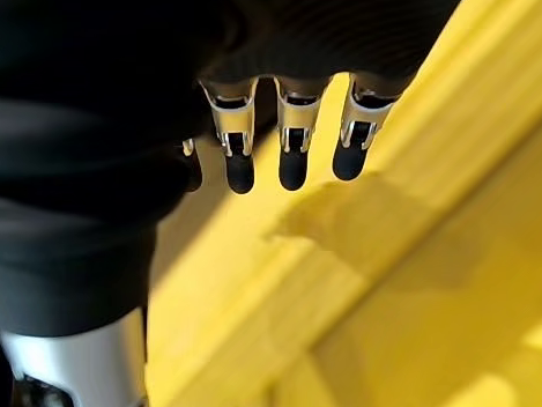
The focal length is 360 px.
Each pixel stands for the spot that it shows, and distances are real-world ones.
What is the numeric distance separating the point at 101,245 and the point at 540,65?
219 mm

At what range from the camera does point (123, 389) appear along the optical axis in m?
0.08

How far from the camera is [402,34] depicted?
3.24 inches

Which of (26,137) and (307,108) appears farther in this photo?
(307,108)

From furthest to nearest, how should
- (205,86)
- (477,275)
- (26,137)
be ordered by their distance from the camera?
(477,275) → (205,86) → (26,137)

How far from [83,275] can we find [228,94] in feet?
0.32

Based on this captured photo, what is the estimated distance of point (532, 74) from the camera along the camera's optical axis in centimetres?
19.0

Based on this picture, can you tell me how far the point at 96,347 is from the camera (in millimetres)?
69

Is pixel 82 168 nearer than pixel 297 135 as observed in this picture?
Yes

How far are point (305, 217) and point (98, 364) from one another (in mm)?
148

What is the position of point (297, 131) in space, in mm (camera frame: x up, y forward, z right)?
(31, 165, 12)

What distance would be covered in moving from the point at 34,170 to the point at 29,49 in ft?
0.05

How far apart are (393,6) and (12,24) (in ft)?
0.21

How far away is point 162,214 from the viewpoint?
0.06 meters

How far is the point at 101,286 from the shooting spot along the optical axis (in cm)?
6.2

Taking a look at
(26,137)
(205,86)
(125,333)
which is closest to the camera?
(26,137)

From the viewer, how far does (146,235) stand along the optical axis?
0.06m

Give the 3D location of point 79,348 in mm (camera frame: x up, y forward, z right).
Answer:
(-28, 67, -37)

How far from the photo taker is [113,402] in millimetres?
77

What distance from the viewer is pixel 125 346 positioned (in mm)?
73

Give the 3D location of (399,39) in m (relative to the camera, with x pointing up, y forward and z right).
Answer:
(0.034, 0.084, 0.027)

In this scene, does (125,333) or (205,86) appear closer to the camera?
(125,333)
